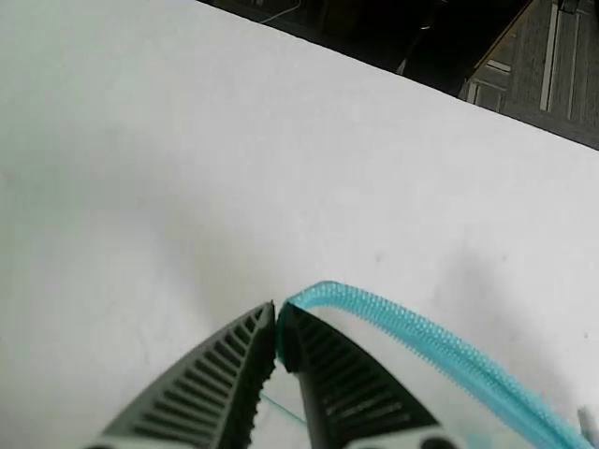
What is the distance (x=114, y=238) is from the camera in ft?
0.99

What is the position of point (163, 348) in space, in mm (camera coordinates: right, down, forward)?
(-90, 82, 282)

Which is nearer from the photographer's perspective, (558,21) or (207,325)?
(207,325)

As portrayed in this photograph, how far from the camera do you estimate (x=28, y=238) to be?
11.62 inches

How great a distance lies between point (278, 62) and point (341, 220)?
0.485 ft

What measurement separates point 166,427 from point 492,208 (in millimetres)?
321

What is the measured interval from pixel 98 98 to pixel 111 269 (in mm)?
137

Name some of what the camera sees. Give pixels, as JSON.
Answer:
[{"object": "pouch", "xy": [402, 323]}]

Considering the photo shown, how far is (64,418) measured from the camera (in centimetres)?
26.4

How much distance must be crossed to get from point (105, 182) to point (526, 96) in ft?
4.39

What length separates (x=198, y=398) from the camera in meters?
0.09

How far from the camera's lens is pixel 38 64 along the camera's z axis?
335 mm

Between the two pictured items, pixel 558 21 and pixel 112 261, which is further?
pixel 558 21

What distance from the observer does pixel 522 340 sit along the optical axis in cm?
30.9

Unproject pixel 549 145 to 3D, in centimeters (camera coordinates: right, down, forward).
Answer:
(21.6, -6.9, 36.6)

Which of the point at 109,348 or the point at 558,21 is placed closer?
the point at 109,348

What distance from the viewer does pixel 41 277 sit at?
28.8 cm

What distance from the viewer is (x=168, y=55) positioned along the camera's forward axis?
1.146 ft
